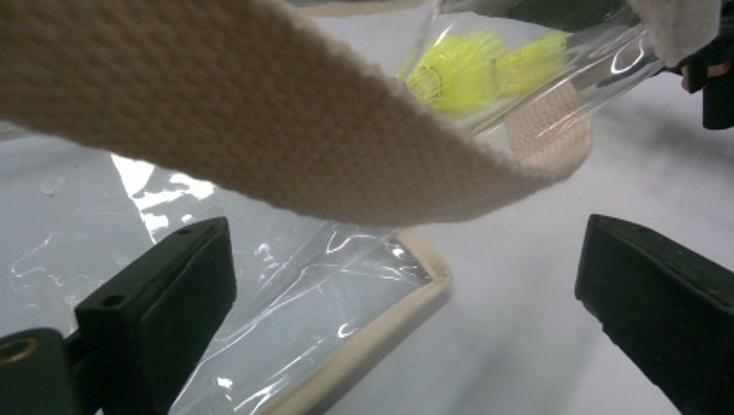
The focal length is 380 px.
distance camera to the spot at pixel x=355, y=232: 19.4 centimetres
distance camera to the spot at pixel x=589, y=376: 16.2 centimetres
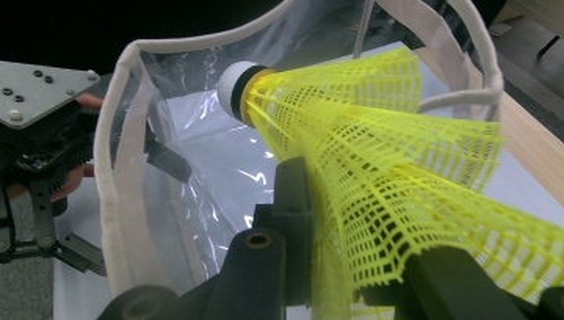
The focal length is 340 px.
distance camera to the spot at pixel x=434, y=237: 6.7 centimetres
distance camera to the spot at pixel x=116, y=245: 18.4 centimetres
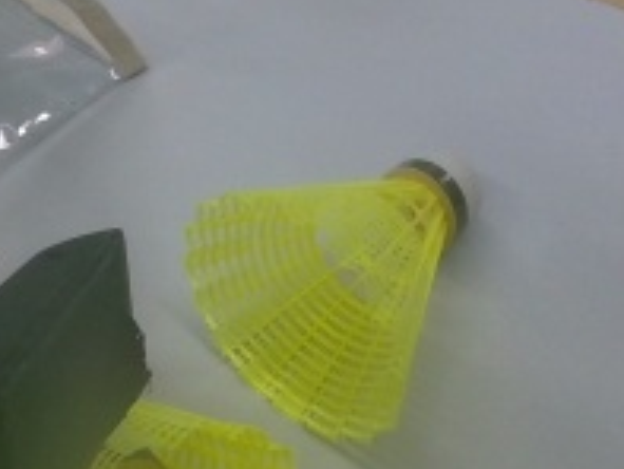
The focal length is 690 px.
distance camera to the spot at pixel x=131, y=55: 25.4 centimetres
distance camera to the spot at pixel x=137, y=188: 22.6 centimetres
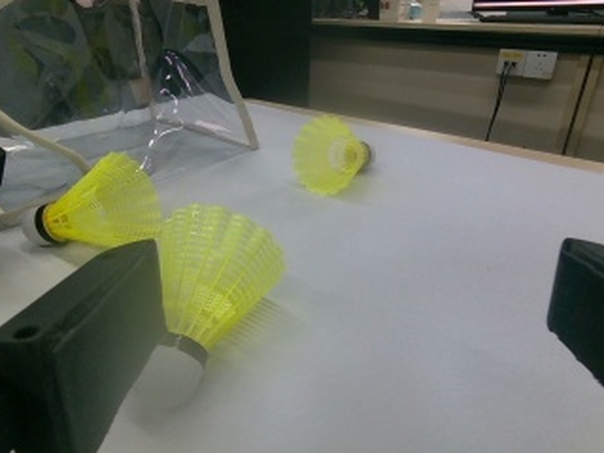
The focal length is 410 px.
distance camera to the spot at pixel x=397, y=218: 30.3 centimetres
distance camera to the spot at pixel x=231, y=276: 18.9 centimetres
